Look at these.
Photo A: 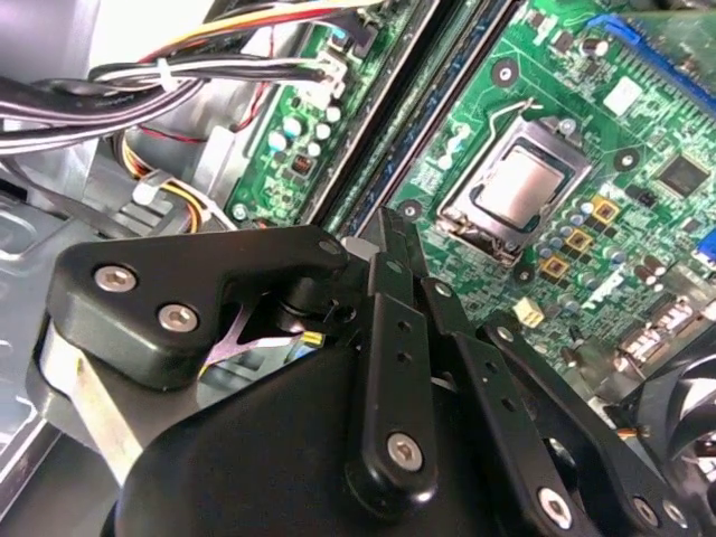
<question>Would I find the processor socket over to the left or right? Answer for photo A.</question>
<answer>Right</answer>
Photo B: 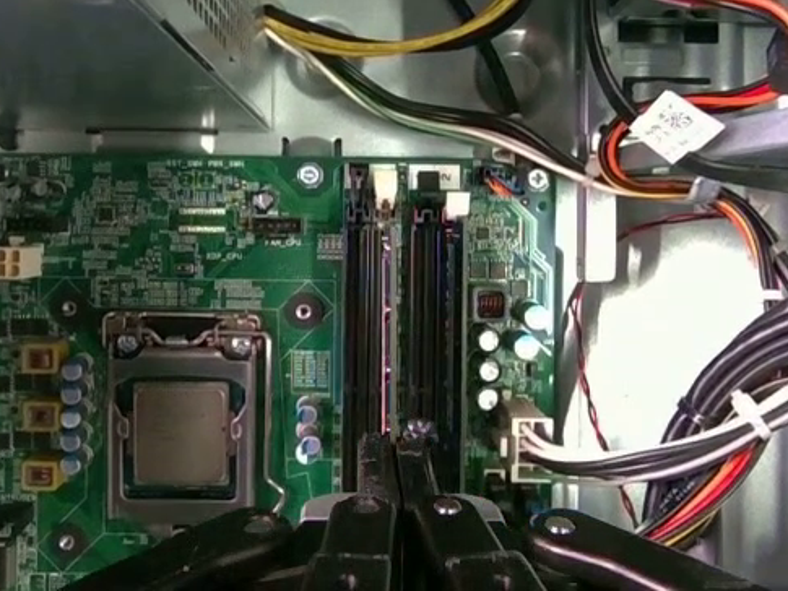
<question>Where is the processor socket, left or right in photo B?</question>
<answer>Left</answer>
